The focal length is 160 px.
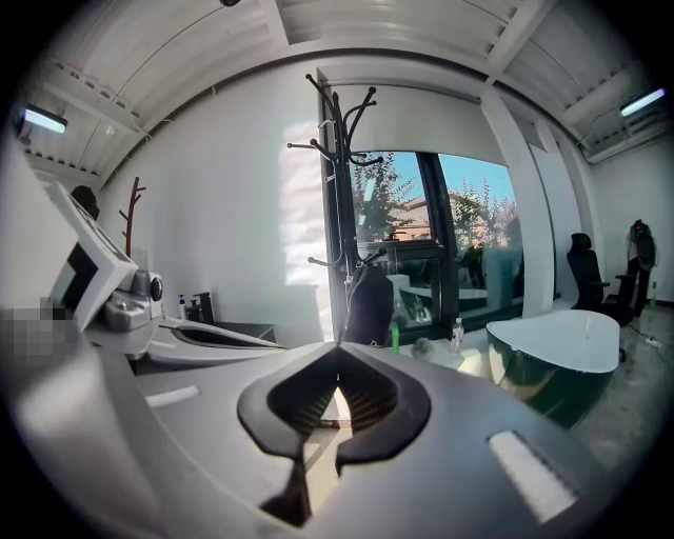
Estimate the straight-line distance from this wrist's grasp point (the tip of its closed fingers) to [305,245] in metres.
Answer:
0.651

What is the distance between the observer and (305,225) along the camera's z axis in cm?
72.2

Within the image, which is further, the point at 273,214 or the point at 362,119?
the point at 362,119

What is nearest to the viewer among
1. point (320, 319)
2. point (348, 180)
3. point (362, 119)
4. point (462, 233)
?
point (348, 180)

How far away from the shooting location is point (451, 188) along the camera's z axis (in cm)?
94.2

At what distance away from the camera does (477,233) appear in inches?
38.92

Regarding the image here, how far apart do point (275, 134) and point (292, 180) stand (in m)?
0.361

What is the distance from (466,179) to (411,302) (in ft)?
3.408

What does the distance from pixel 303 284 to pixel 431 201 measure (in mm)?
987

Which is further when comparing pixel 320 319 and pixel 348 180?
pixel 320 319

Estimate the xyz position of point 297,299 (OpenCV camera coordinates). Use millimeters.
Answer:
(-198, 153, 726)

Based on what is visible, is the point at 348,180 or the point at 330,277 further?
the point at 330,277

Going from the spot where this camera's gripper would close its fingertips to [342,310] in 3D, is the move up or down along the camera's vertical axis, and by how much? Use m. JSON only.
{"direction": "down", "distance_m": 0.164}

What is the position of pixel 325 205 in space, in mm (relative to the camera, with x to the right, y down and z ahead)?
(-65, -290, 723)

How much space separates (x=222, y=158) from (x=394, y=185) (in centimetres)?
115.1

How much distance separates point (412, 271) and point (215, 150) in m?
1.590

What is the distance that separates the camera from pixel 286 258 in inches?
28.62

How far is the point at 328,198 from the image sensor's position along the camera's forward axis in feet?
2.423

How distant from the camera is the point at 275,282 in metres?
0.731

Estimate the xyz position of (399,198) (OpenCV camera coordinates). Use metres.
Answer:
(0.418, -0.479, 1.020)

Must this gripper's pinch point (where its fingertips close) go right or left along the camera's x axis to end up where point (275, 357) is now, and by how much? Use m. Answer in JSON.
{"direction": "left", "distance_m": 0.029}

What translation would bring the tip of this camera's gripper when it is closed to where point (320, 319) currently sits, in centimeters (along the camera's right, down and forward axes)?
(-8.2, 19.3, 61.5)

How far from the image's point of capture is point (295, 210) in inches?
28.47

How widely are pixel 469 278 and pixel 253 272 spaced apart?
148.4 centimetres

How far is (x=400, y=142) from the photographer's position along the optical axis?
0.864 m

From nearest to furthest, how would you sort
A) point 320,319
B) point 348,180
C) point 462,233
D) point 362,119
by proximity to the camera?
point 348,180, point 320,319, point 362,119, point 462,233

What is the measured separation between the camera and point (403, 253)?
0.965m
